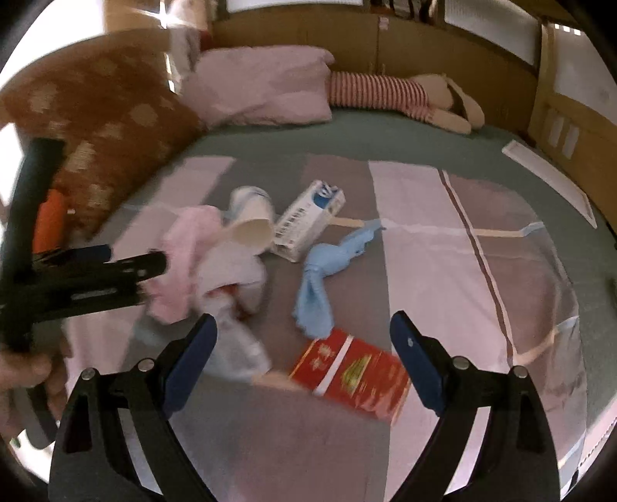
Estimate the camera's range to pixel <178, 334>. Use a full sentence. From where the picture was taken, pixel <178, 334> is about 20.7 centimetres away.
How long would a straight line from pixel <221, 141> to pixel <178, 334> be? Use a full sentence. The segment joining pixel <221, 141> and pixel <178, 334> has a length of 51.0 centimetres.
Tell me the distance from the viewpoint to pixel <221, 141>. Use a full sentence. The distance from the camera to pixel <221, 141> comes out to 54.6 centimetres.
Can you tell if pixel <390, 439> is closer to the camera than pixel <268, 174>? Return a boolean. true
